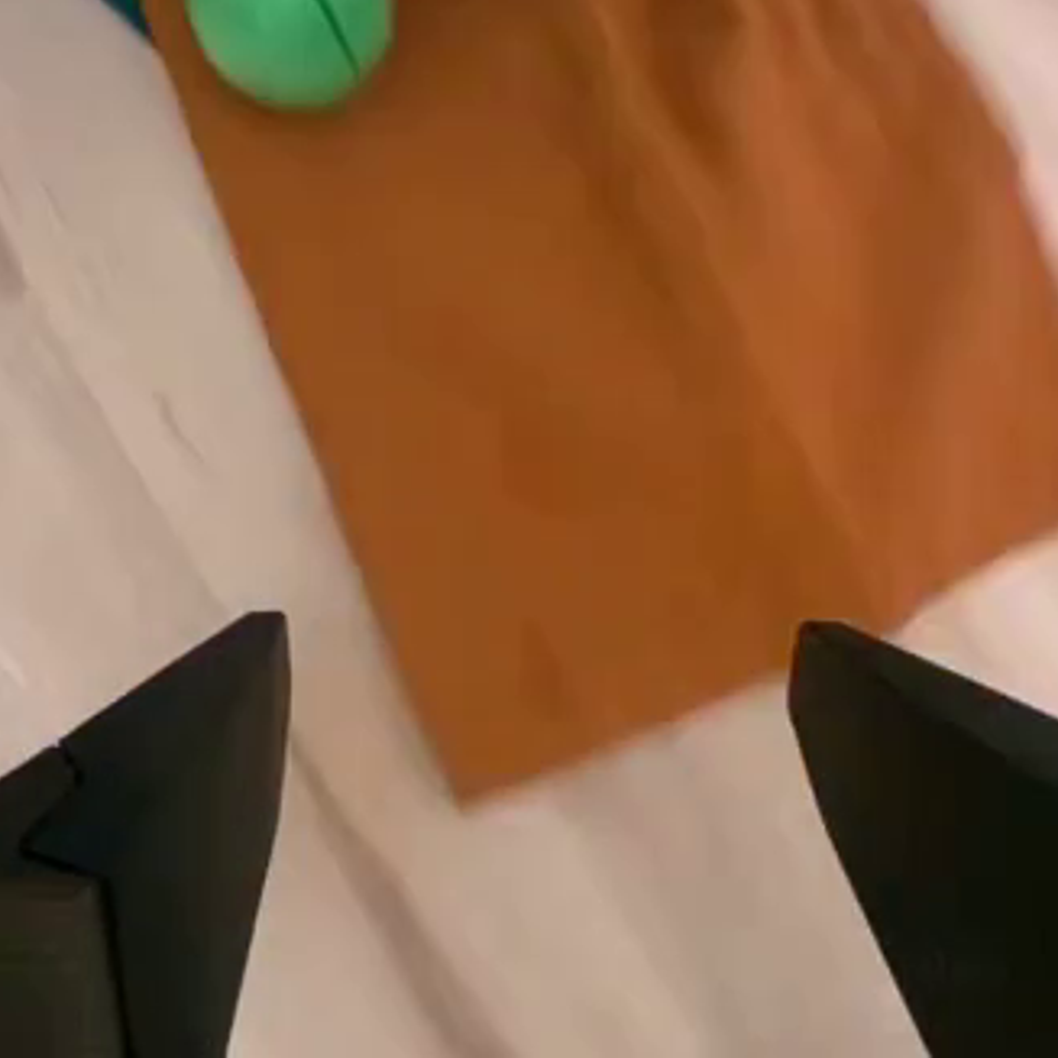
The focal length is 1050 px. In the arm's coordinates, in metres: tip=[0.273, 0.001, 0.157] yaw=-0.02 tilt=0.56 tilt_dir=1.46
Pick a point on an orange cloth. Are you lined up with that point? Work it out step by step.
Orange cloth: pixel (700, 389)
Going straight down, the gripper lands at: (429, 684)
Error right in the image ≈ 0.073 m
Error up in the image ≈ 0.079 m
Image right, in the arm's axes = (cos(yaw), sin(yaw)) = (cos(-0.02), sin(-0.02)) = (1.000, -0.020)
Image up, in the arm's axes = (-sin(yaw), cos(yaw)) = (0.020, 1.000)
Move = error right × image right + error up × image up = 0.073 × (1.000, -0.020) + 0.079 × (0.020, 1.000) = (0.075, 0.078) m
New position = tip + move = (0.273, 0.001) + (0.075, 0.078) = (0.348, 0.079) m
Length of the move = √(0.075² + 0.078²) = 0.108 m
Lined up (within 0.02 m)? 0.108 ≥ 0.02, so no
